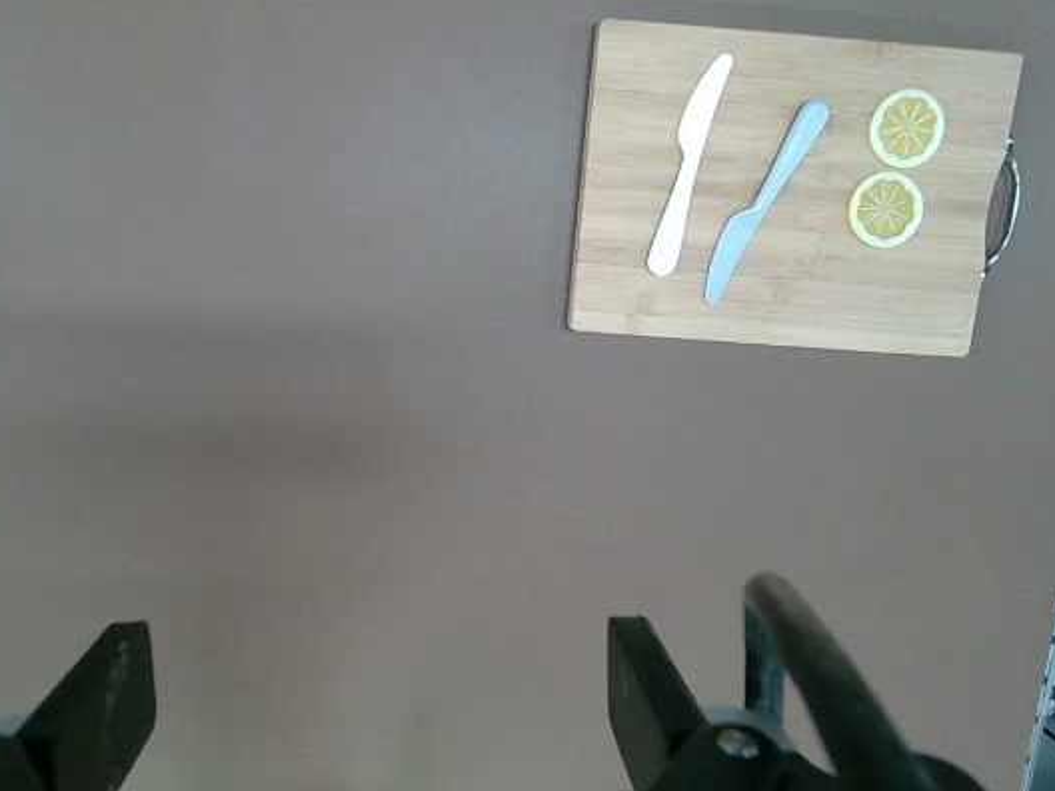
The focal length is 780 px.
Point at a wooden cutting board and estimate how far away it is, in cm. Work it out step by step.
Position in the image: (810, 284)
Edges: (582, 173), (988, 207)
Span in the image = √((988 − 582)² + (207 − 173)²) = 407 px
Actual span ≈ 32.8 cm
Depth = focal length × actual span ÷ span in the image = 780 × 32.8 ÷ 407 = 62.9 cm
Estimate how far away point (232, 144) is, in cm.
60.1
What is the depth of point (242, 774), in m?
0.681
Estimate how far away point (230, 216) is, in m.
0.609
